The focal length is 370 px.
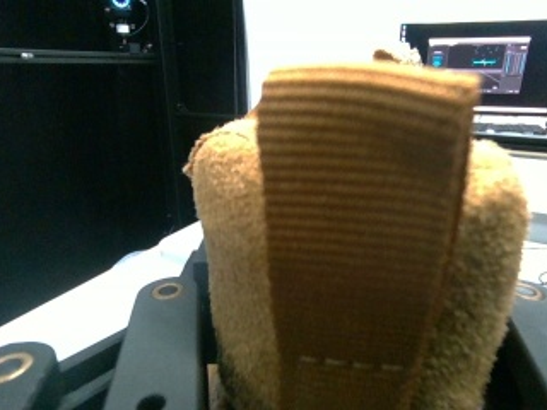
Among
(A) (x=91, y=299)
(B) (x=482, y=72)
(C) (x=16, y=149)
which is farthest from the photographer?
(B) (x=482, y=72)

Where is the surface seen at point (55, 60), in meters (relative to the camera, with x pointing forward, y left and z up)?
(1.177, 0.677, 0.450)

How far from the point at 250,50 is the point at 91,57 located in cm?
73.6

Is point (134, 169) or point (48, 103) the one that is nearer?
point (48, 103)

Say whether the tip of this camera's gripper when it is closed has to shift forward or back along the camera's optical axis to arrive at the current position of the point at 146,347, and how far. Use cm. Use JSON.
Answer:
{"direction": "back", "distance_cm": 4.8}

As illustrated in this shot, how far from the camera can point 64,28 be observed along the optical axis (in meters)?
1.238

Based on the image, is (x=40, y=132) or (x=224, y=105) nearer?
(x=40, y=132)

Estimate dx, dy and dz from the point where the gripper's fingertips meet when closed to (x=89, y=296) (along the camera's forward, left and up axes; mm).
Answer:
(480, 302, -135)

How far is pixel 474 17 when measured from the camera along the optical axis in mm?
1420

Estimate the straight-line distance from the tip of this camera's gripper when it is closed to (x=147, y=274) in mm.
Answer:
595

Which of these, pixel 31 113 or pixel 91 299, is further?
pixel 31 113

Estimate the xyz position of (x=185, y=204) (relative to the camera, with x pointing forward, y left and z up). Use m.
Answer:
(1.648, 0.384, 0.004)

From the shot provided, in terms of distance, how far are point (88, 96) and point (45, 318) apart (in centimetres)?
104.3

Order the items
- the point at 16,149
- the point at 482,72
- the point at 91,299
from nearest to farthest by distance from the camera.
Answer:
the point at 91,299 → the point at 16,149 → the point at 482,72

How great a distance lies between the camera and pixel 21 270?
126.7cm

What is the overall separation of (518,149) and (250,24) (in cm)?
129.3

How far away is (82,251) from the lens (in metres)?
1.460

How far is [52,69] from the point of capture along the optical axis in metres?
1.226

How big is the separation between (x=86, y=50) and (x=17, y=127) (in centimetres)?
35.3

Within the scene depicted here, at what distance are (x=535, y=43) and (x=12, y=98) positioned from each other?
183.4cm

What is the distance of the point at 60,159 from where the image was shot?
4.327 ft

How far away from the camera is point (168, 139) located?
1.562m

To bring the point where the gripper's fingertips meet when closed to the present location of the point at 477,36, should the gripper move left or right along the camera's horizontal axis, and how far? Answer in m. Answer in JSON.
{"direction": "right", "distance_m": 0.797}

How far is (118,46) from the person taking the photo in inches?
55.04

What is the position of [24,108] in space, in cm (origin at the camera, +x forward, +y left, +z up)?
(118.6, 77.7, 30.2)

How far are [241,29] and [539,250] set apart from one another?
1.937m

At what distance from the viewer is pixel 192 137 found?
5.192 ft
